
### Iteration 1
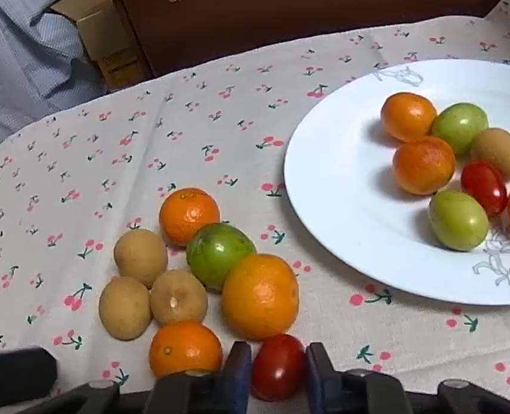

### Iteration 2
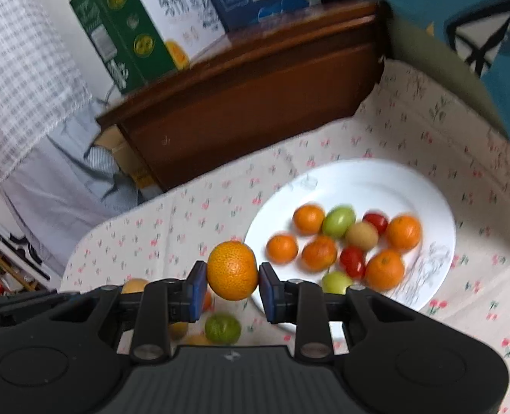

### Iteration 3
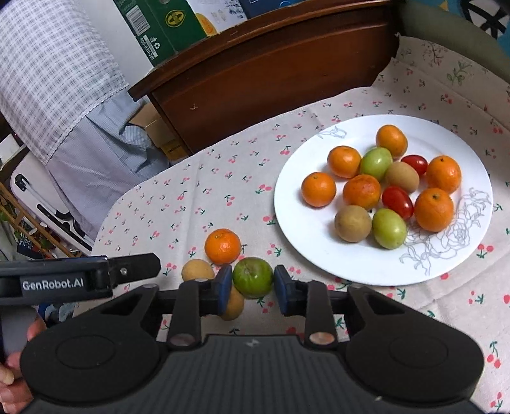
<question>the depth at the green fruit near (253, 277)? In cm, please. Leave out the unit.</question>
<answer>14.1</answer>
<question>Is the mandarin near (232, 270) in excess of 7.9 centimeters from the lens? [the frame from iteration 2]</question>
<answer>yes</answer>
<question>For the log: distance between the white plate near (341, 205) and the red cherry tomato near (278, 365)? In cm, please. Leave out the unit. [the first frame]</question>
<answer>9.5</answer>
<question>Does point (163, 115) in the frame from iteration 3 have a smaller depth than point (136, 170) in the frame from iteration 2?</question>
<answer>yes</answer>
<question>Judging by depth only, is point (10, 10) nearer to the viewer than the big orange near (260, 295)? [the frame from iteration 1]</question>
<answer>no</answer>
